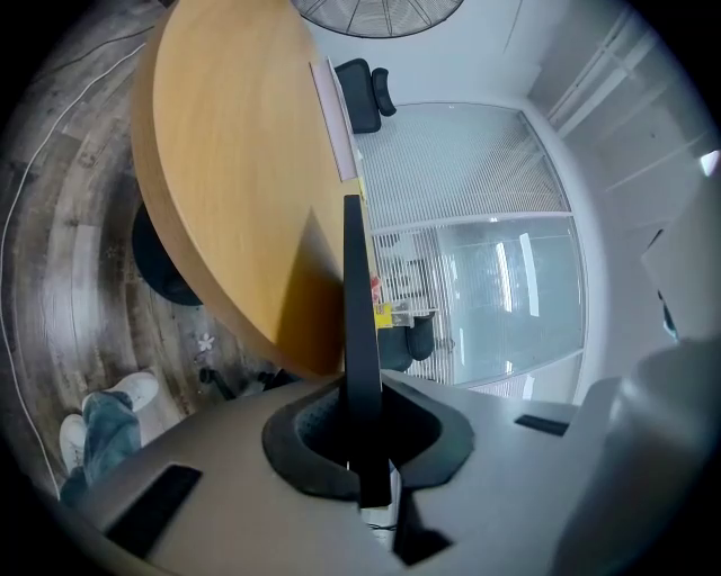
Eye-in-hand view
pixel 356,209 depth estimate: 14 cm
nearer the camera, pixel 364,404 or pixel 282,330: pixel 364,404
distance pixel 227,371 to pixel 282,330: 93 cm
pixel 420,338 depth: 82 cm
